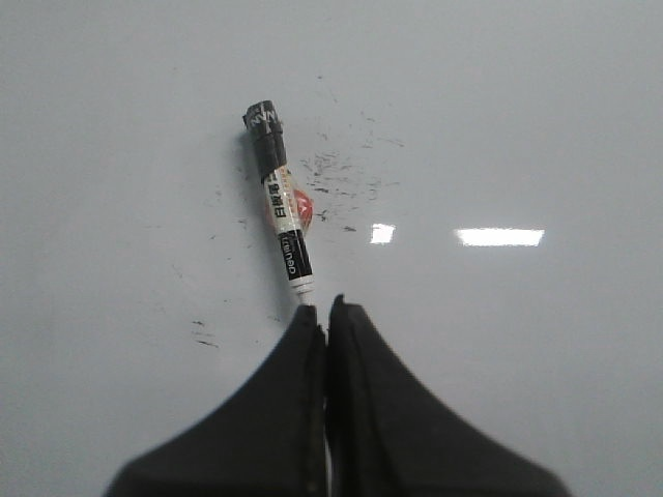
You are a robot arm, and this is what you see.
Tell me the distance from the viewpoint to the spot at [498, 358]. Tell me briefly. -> The spot at [498, 358] lies at roughly 328 millimeters from the camera.
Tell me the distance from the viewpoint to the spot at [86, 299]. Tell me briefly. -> The spot at [86, 299] lies at roughly 321 millimeters from the camera.
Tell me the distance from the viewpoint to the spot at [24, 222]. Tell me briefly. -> The spot at [24, 222] lies at roughly 324 millimeters from the camera.
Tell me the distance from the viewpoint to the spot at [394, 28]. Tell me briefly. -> The spot at [394, 28] lies at roughly 336 millimeters from the camera.
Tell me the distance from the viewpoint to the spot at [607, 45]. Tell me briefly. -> The spot at [607, 45] lies at roughly 338 millimeters from the camera.
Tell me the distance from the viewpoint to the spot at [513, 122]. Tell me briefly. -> The spot at [513, 122] lies at roughly 333 millimeters from the camera.
